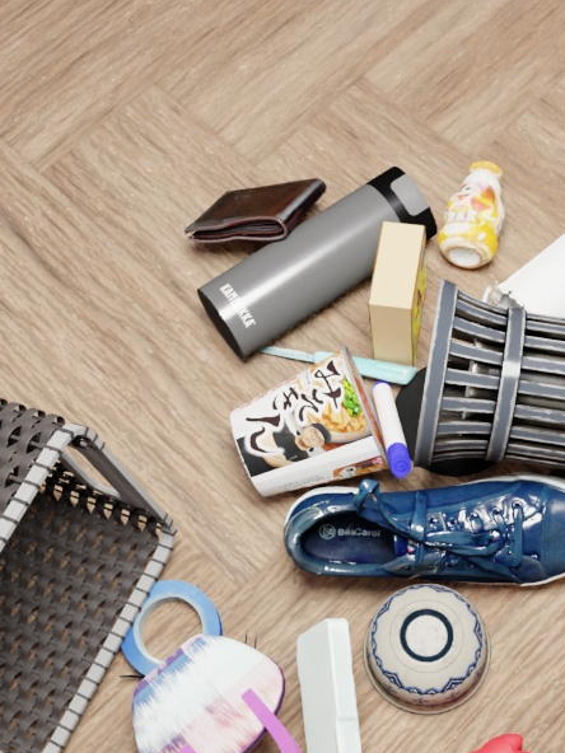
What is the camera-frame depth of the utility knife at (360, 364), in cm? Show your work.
Edges: (264, 347), (412, 377)
Actual size parallel to the image plane ≈ 15.0 cm
Size in pixels = sqrt((412 - 264)^2 + (377 - 347)^2) = 151 px
Focal length ≈ 1170 px
Depth = focal length * actual size / size in pixels = 1170 * 15.0 / 151 = 116.2 cm
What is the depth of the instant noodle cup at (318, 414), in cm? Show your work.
Edges: (238, 456), (373, 407)
Actual size parallel to the image plane ≈ 13.3 cm
Size in pixels = sqrt((373 - 238)^2 + (456 - 407)^2) = 144 px
Depth = focal length * actual size / size in pixels = 1170 * 13.3 / 144 = 108.1 cm
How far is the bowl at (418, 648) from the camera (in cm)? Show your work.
Edges: (426, 584), (426, 713)
Actual size parallel to the image plane ≈ 11.4 cm
Size in pixels = 713 - 584 = 129 px
Depth = focal length * actual size / size in pixels = 1170 * 11.4 / 129 = 103.4 cm
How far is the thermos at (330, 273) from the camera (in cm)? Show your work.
Edges: (216, 329), (422, 193)
Actual size parallel to the image plane ≈ 24.7 cm
Size in pixels = sqrt((422 - 216)^2 + (329 - 193)^2) = 247 px
Depth = focal length * actual size / size in pixels = 1170 * 24.7 / 247 = 117.0 cm
